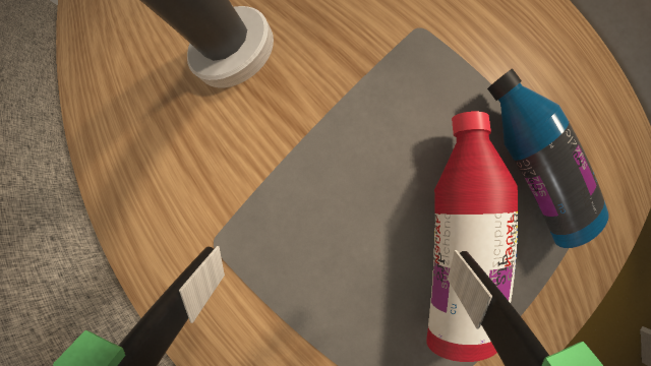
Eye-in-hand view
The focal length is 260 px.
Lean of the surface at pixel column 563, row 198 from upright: 38 deg
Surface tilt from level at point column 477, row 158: 35 deg
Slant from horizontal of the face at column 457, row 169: 62 deg
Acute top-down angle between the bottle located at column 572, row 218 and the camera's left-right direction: 55 deg
